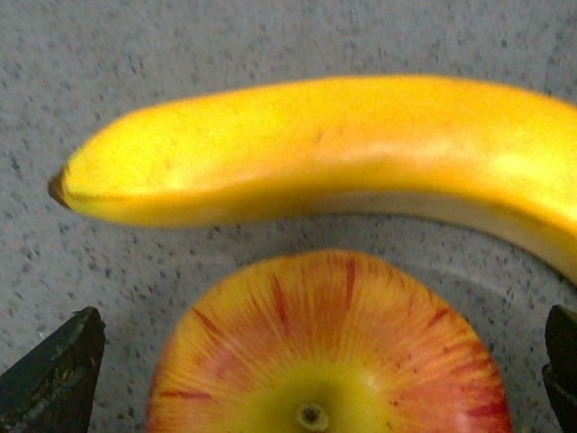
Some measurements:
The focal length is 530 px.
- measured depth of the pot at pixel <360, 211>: Not in the image
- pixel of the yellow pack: Not in frame
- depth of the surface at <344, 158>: 13.2 cm
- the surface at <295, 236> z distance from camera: 16.1 cm
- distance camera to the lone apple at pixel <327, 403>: 8.2 cm
